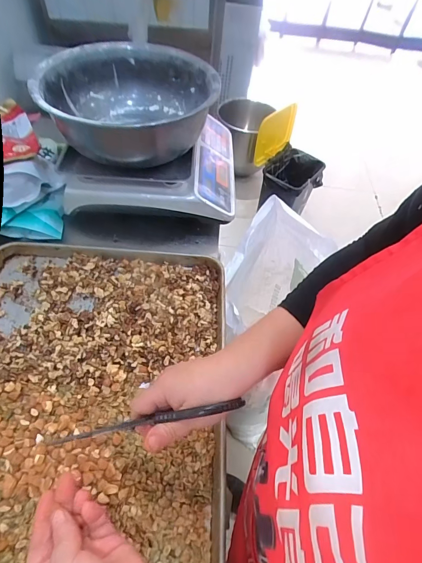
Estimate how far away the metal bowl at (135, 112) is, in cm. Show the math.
Edges: (27, 85), (219, 95)
Real span ≈ 36.8 cm
Span in pixels = √((219 - 27)² + (95 - 85)²) = 192 px
Focal length ≈ 330 px
Depth = focal length · real span / span in pixels = 330 · 36.8 / 192 = 63.2 cm
